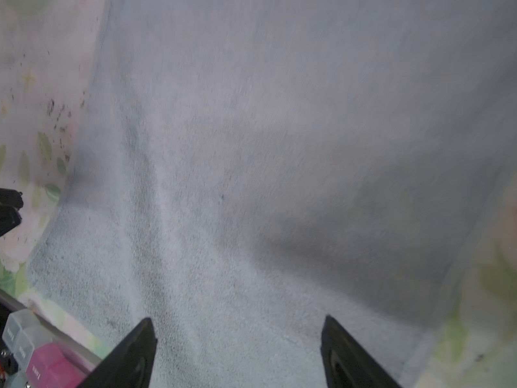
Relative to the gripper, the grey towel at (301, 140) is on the right.
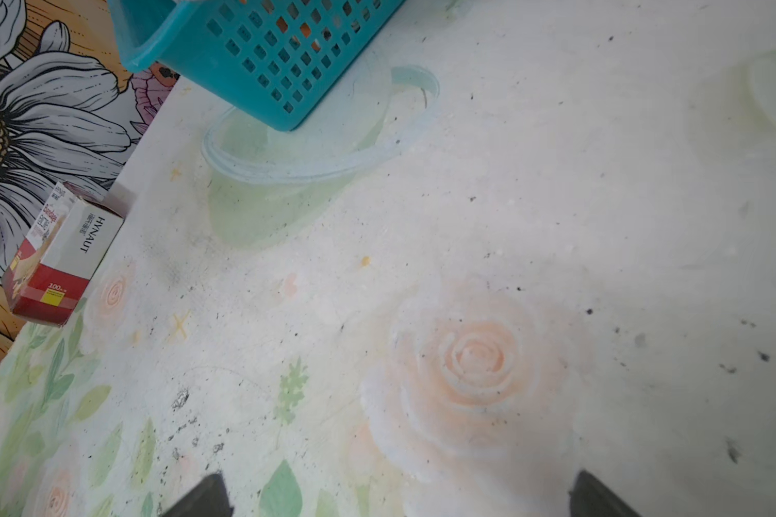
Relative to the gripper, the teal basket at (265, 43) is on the left.
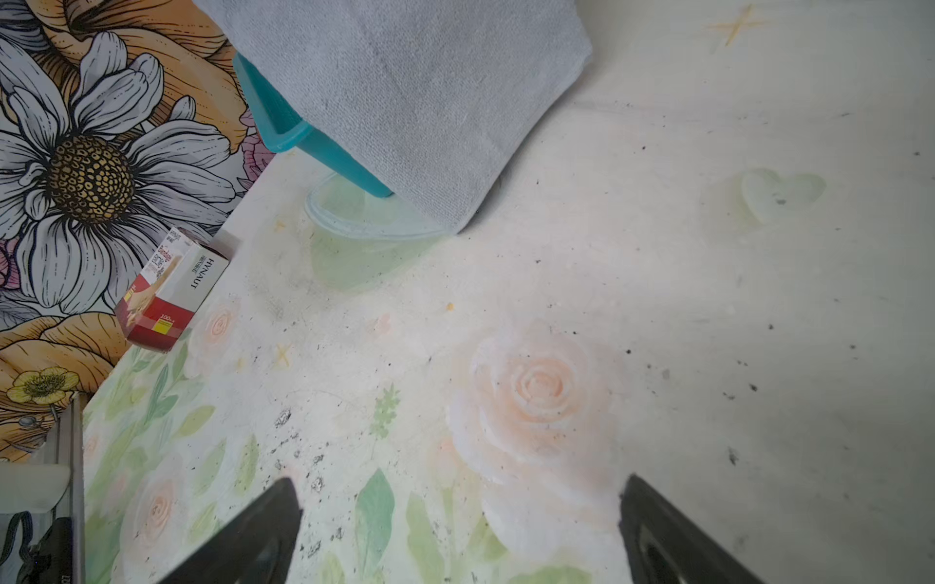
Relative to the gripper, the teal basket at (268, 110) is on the left.
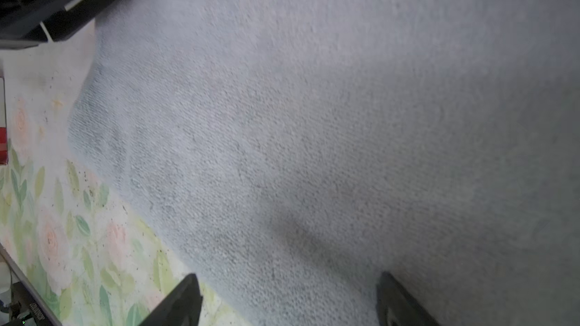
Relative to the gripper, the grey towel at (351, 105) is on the right.
